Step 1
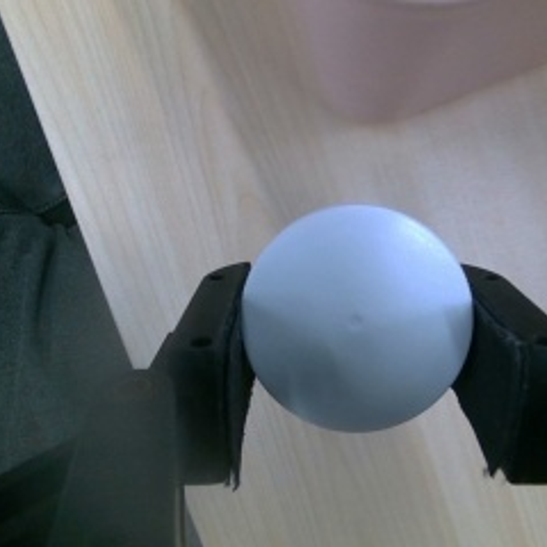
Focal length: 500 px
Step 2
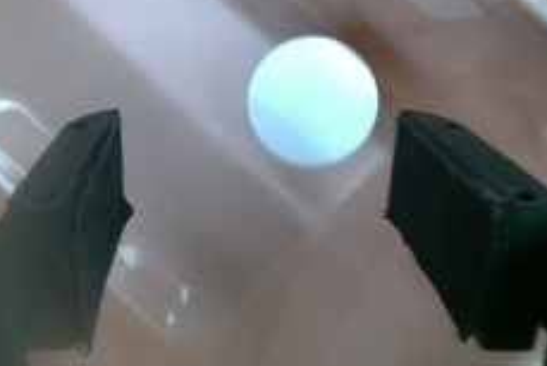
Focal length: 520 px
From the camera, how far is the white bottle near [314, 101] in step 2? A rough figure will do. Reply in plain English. From the lens, the white bottle near [314, 101] in step 2 is about 160 mm away.
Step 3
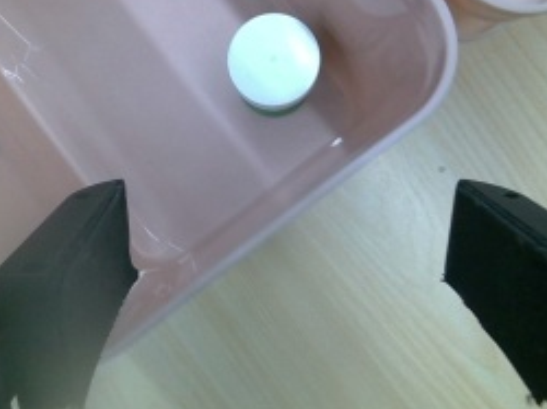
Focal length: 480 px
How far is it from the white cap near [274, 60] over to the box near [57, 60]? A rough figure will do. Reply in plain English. The segment joining the white cap near [274, 60] and the box near [57, 60] has a length of 133 mm.
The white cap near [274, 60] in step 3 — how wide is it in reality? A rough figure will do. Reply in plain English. The white cap near [274, 60] in step 3 is roughly 42 mm across.
